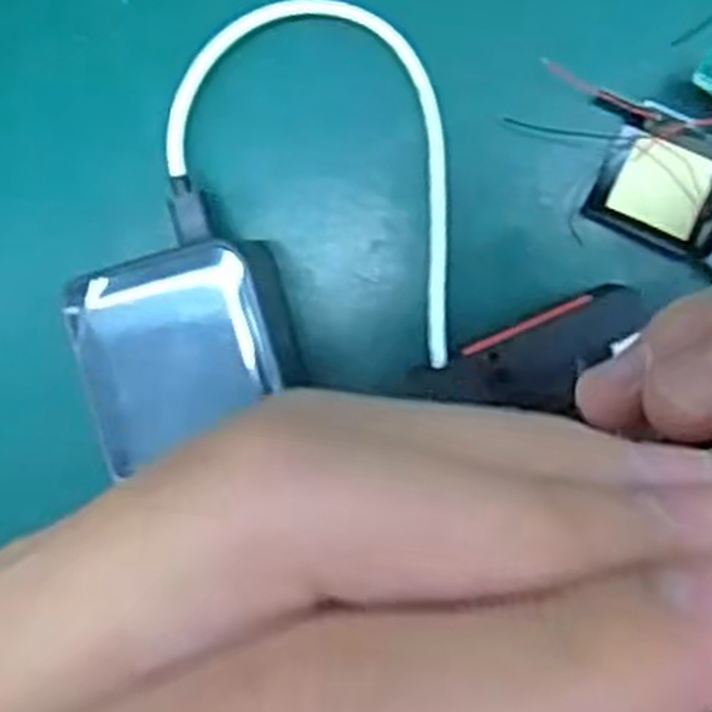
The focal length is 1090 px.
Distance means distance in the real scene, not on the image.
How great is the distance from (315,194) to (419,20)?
0.205 ft

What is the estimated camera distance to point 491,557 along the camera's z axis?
0.105 metres

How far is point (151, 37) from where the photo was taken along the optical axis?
327 mm

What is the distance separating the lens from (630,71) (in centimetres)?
32.2

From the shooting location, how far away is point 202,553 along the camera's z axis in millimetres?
103

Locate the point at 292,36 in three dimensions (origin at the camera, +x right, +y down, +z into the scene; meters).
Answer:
(-0.019, -0.094, 0.313)

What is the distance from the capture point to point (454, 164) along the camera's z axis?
1.078ft

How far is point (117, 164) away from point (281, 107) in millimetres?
53

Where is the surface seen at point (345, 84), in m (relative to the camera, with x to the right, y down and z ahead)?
(-0.003, -0.081, 0.320)

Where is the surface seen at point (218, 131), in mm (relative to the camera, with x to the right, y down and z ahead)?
(-40, -66, 314)

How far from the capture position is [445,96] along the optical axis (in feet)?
1.077

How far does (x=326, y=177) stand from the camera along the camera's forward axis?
0.325 meters

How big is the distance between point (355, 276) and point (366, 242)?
11 mm

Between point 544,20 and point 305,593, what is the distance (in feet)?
0.856

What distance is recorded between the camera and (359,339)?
13.16 inches

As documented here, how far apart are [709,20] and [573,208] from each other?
68mm

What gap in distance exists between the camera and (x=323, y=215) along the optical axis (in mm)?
328
